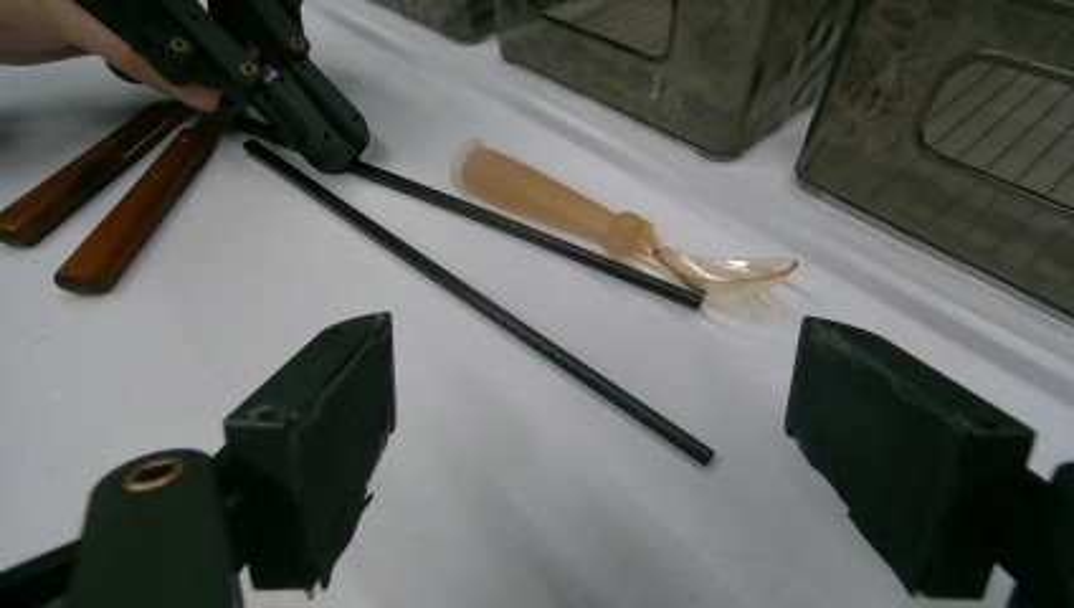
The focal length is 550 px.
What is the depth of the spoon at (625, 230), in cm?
20.4
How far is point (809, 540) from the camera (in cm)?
12.9
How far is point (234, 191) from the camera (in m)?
0.24
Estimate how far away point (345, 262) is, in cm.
20.2
